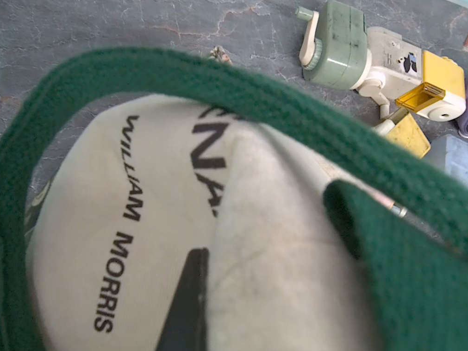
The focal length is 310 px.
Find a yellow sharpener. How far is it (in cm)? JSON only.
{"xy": [434, 98], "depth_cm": 42.3}
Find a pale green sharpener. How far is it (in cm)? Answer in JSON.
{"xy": [339, 62], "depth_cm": 36.6}
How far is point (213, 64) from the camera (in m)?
0.093
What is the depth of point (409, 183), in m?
0.067
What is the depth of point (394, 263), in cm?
6.3
